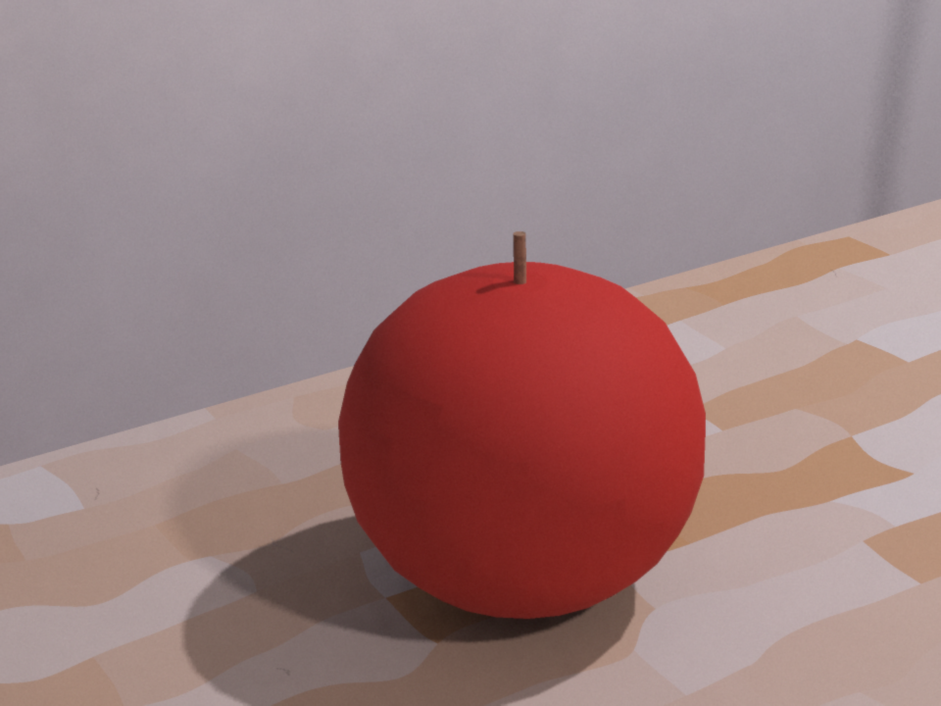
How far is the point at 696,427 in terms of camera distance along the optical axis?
348 mm

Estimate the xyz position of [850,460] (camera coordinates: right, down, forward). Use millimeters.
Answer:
(90, 25, 423)

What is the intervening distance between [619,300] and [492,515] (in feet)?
0.170

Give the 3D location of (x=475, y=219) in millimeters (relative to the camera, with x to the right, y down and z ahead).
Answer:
(2, -51, 684)

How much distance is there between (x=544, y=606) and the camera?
34.5 cm

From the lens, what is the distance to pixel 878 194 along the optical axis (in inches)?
31.55

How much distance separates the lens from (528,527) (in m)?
0.329

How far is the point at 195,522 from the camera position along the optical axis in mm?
404

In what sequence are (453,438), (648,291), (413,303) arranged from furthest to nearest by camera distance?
1. (648,291)
2. (413,303)
3. (453,438)

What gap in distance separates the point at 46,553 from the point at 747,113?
1.412ft

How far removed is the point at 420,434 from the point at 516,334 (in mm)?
26

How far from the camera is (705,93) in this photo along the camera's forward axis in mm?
725

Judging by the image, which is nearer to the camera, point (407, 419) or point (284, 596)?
point (407, 419)

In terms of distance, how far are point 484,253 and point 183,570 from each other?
32.6 centimetres

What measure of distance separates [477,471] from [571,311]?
0.121 feet

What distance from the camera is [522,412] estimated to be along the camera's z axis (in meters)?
0.327

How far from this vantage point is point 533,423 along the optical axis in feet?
1.072

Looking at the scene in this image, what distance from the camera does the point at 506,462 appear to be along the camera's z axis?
0.327 meters

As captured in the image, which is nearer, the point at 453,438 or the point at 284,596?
the point at 453,438

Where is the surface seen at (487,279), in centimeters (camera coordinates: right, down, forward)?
(0.3, -1.4, 35.1)

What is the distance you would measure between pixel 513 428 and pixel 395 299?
1.161ft

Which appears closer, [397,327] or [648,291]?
[397,327]

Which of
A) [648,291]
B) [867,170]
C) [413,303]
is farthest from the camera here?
[867,170]
